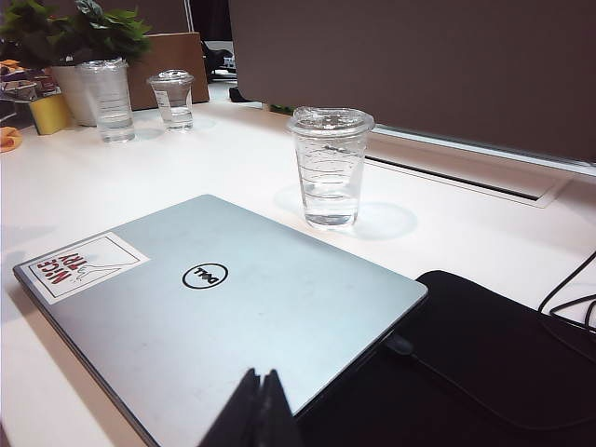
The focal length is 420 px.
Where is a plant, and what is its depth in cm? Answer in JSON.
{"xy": [74, 37], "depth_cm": 90.3}
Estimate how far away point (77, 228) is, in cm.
52.2
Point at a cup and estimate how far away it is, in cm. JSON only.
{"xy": [329, 169], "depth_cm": 45.0}
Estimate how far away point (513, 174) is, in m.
0.615
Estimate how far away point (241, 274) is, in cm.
38.1
